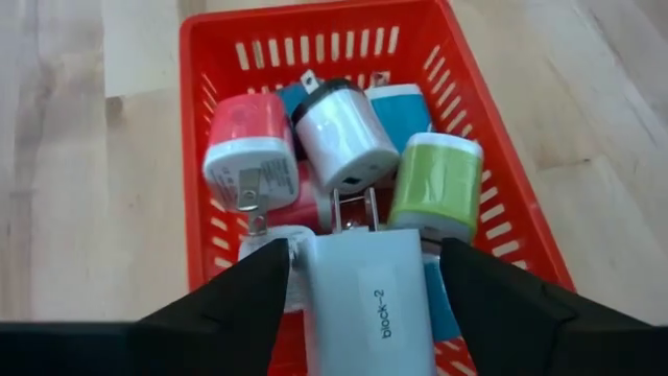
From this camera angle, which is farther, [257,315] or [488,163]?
[488,163]

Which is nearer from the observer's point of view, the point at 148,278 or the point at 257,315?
the point at 257,315

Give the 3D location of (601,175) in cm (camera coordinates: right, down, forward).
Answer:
(14.1, -0.8, 17.8)

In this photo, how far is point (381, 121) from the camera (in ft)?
0.43

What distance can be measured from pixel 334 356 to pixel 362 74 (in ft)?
0.41

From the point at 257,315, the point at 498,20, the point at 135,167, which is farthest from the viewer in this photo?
the point at 498,20

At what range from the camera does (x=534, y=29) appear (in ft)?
0.70

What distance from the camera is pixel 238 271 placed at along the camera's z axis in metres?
0.08

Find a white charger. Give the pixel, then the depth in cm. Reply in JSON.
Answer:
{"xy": [367, 292], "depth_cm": 9.0}

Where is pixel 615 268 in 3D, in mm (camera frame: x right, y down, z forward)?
(134, 37, 161)

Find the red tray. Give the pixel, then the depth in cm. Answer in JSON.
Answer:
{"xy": [195, 137], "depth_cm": 10.9}

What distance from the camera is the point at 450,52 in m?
0.14

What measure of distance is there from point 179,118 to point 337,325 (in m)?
0.14

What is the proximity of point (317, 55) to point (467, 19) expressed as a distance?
12.4 cm

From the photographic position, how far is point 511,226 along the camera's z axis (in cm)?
11.5

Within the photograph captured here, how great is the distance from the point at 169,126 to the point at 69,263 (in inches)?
3.05

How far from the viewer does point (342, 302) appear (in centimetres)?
8.9

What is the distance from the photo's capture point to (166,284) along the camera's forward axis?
5.74 inches

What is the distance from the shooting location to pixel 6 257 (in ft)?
0.48
